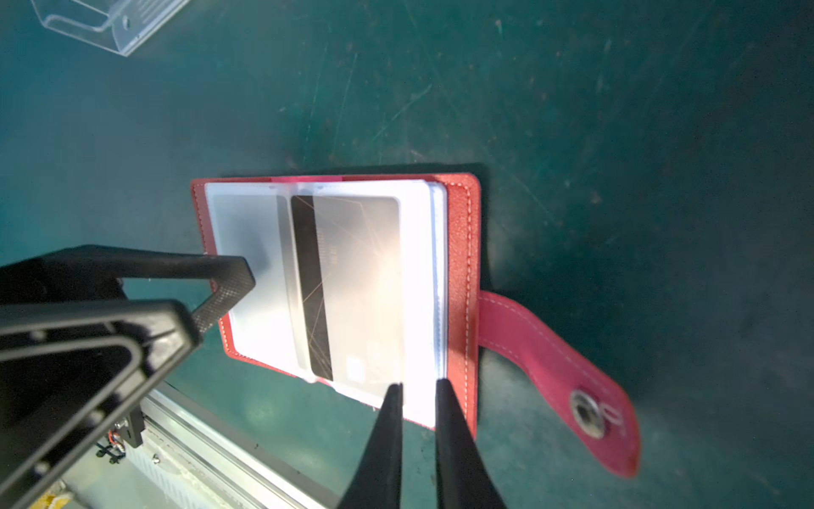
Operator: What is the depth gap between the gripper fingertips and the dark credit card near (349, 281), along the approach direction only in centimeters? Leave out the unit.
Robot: 4.2
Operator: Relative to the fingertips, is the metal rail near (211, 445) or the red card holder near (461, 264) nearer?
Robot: red card holder
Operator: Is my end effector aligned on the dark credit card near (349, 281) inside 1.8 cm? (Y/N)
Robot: N
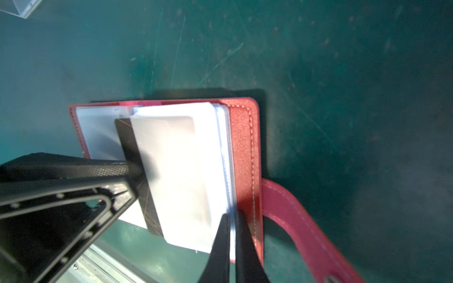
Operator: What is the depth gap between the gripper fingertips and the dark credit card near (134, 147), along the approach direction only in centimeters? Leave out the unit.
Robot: 2.9
